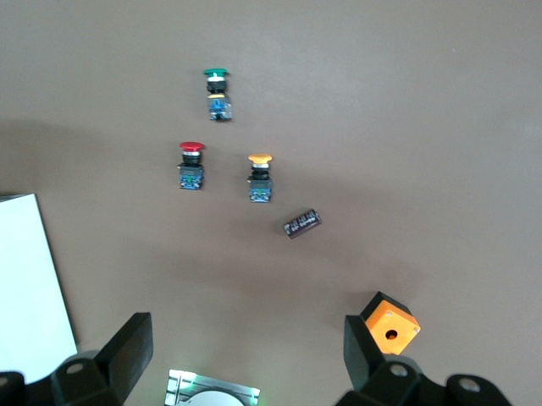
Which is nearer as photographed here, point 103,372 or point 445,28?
point 103,372

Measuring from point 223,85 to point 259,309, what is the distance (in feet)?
1.38

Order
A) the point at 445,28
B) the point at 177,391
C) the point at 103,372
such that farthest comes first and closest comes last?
1. the point at 177,391
2. the point at 445,28
3. the point at 103,372

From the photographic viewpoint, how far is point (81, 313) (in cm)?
67.4

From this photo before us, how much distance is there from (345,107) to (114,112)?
0.39m

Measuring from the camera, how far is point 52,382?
0.325ft

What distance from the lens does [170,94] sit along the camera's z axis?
547 millimetres

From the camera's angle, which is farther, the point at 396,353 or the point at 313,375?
the point at 313,375

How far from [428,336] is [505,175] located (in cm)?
33.4

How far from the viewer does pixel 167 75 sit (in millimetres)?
540

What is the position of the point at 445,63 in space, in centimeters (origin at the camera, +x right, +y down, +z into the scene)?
(27.1, -22.1, 51.0)

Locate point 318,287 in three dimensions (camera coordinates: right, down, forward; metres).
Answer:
(0.086, 0.158, 0.626)

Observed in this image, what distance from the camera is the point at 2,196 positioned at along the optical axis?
599mm

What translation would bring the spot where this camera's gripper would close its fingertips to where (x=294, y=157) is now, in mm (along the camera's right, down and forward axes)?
(47, -140, 399)

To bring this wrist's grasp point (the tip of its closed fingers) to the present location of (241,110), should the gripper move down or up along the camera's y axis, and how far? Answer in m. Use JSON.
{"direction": "up", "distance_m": 0.217}

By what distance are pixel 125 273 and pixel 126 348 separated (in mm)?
576

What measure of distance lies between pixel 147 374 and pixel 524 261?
2.575ft

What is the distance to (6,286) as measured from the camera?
1.751 feet

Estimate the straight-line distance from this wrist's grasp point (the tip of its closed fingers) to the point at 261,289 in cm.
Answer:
48.2

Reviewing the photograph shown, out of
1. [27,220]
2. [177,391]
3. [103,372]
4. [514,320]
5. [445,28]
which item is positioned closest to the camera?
[103,372]

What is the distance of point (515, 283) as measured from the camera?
602 millimetres

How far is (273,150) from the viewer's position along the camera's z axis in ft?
1.84

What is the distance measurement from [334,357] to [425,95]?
0.52 m

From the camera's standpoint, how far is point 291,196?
582mm

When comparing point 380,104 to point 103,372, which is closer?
point 103,372

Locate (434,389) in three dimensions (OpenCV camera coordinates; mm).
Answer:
(51, 59, 103)

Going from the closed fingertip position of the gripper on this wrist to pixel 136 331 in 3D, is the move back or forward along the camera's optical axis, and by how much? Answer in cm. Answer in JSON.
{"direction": "back", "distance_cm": 3.1}
